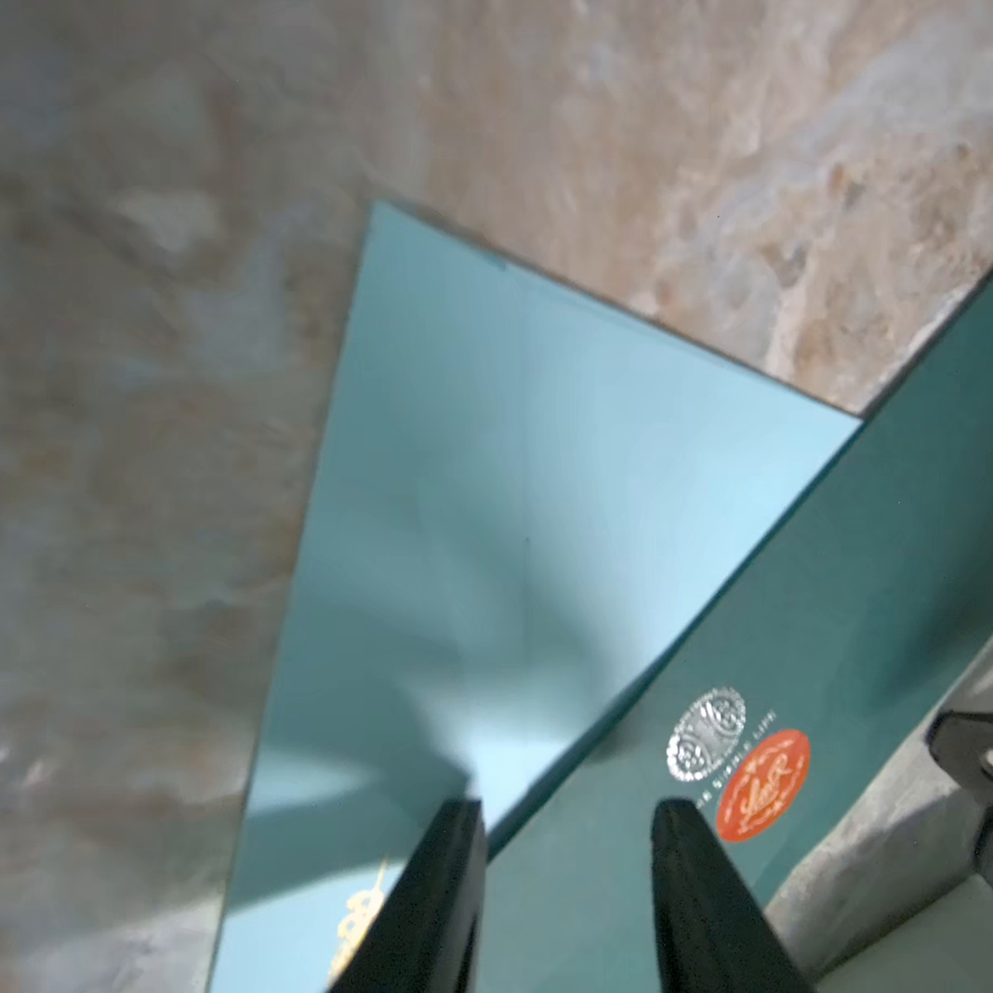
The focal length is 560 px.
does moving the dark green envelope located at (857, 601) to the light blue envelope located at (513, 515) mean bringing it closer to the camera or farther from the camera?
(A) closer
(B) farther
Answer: (A) closer
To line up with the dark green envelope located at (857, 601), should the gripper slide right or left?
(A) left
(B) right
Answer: (B) right
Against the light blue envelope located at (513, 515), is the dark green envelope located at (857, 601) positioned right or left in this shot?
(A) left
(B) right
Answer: (B) right
